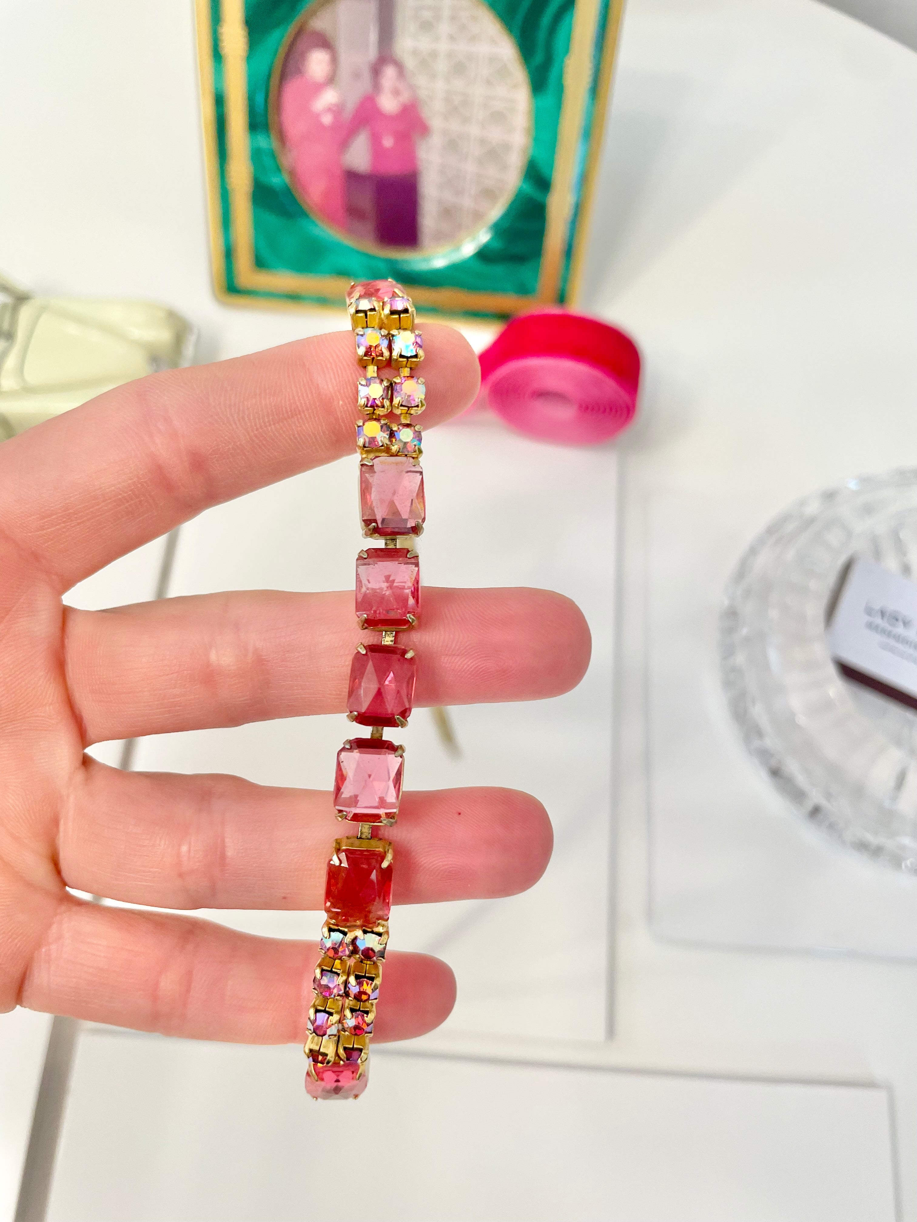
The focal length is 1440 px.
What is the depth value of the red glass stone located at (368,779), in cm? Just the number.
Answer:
19.0
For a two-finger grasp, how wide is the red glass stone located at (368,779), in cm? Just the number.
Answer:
0.9
